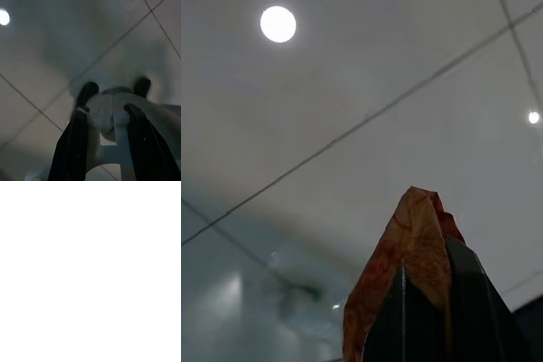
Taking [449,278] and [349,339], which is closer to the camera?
[449,278]

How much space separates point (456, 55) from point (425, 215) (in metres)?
0.747

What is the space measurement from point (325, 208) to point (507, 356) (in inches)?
33.12

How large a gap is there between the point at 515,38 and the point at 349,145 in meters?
0.391

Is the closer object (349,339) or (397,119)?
(349,339)

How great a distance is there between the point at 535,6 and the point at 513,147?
0.298m

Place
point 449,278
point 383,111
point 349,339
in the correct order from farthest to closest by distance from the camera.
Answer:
1. point 383,111
2. point 349,339
3. point 449,278

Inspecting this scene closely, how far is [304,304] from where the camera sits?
1055 millimetres

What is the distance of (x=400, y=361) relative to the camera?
2.76 inches

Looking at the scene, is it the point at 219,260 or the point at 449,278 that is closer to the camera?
the point at 449,278

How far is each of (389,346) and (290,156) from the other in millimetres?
792

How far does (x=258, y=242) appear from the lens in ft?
3.027

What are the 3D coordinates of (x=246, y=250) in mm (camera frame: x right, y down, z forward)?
(-250, 150, 928)

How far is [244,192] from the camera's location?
2.858 feet

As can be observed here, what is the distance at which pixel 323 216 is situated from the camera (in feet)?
3.000

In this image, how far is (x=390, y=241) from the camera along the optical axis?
134mm

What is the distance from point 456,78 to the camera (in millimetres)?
820

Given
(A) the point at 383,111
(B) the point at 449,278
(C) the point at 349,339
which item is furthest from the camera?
(A) the point at 383,111

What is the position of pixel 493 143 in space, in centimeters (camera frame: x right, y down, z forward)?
(29.4, -8.4, 90.5)

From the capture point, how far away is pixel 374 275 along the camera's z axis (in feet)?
0.447

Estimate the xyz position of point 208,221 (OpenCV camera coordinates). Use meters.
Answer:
(-0.316, 0.085, 0.889)

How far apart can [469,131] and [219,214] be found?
0.552 meters

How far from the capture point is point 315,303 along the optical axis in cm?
106.0
